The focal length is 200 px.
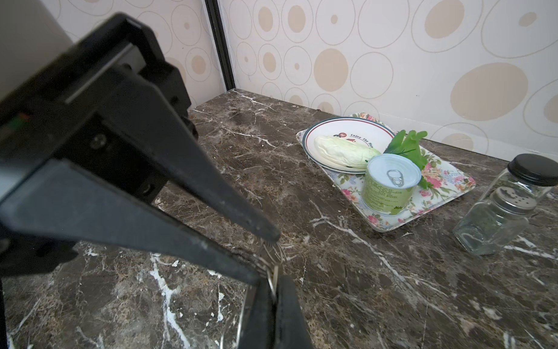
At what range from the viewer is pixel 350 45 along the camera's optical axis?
0.507 metres

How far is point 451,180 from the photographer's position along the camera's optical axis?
37.6 cm

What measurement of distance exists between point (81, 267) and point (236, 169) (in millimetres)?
297

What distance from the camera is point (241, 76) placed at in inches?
31.45

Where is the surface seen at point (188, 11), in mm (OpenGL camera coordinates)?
(-294, 497, -651)

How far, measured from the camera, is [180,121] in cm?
7.7

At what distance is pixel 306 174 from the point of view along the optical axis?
42.3 cm

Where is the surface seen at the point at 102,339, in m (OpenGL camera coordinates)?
(-0.219, -0.192, -0.247)

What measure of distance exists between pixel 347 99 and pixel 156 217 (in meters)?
0.607

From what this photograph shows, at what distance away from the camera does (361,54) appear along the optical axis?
1.647 ft

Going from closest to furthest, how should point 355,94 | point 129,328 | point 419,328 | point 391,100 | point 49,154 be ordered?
1. point 49,154
2. point 419,328
3. point 129,328
4. point 391,100
5. point 355,94

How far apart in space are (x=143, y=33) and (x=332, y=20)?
0.548 meters

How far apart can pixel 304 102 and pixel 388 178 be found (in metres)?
0.442

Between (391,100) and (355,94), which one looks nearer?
(391,100)

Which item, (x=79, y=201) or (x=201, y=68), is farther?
(x=201, y=68)

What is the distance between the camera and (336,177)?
0.403 m

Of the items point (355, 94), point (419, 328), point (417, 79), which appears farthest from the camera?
point (355, 94)

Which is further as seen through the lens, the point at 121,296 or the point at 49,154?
the point at 121,296

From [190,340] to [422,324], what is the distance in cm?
27.0

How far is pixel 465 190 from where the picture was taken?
340mm

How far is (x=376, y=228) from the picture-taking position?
1.016 ft

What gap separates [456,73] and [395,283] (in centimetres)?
41.1

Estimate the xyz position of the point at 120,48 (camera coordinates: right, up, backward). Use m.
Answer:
(-0.067, 0.050, -0.084)
